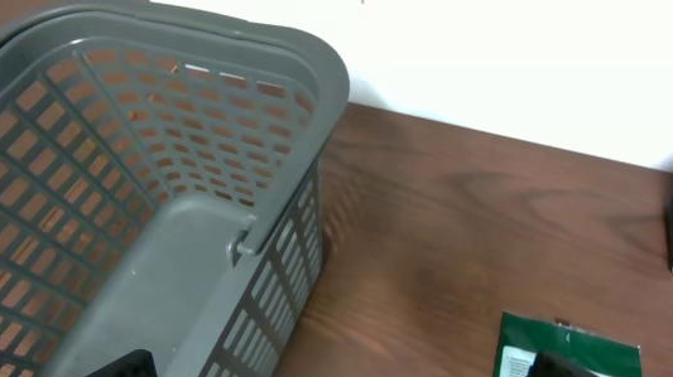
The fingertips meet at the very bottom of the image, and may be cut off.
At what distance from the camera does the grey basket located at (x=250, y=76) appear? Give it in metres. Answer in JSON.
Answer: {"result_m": 0.32}
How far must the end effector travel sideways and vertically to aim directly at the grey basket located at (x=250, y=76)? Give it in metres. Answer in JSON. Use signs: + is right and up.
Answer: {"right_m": -0.07, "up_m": 0.04}
